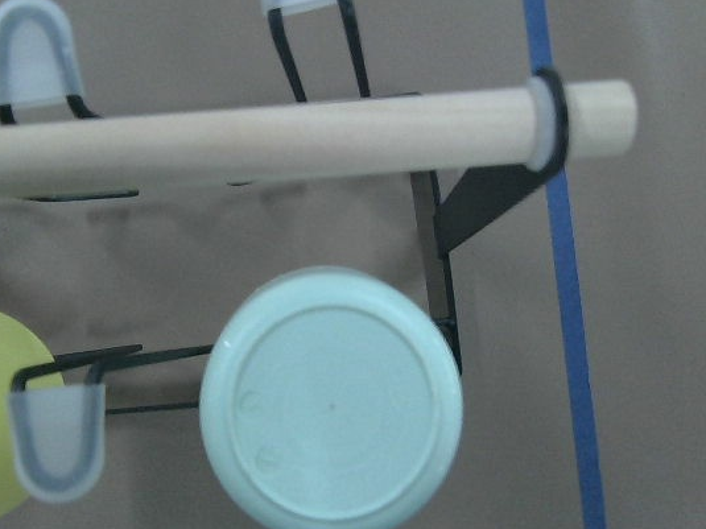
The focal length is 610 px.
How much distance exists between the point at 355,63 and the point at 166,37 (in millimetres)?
95

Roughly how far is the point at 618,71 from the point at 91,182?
10.48 inches

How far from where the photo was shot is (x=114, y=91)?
0.987 feet

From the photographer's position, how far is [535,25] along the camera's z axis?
305mm

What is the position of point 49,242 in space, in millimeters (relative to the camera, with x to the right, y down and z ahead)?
(-148, -11, 293)

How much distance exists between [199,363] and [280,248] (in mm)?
67

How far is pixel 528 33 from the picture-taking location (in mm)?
304

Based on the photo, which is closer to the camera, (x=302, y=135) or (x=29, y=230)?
(x=302, y=135)

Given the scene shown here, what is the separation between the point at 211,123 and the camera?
120mm

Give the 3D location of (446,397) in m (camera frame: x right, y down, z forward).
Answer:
(0.021, 0.030, 0.138)

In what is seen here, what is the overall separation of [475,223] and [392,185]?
0.114 meters

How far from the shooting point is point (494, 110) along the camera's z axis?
120mm

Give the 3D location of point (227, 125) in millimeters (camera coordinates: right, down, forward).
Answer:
(-25, -27, 120)

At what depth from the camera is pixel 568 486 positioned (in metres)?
0.287

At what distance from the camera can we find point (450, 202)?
0.202 metres

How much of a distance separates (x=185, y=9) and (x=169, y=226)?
0.110 metres

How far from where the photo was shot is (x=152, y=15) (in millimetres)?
304

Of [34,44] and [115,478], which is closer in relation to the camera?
[34,44]

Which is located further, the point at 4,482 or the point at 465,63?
the point at 465,63

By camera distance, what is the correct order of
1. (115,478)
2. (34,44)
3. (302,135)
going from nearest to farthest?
(302,135)
(34,44)
(115,478)

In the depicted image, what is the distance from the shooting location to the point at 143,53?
0.303 m

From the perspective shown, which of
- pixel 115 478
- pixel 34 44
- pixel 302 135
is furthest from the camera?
pixel 115 478

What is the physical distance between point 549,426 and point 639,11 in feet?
0.674
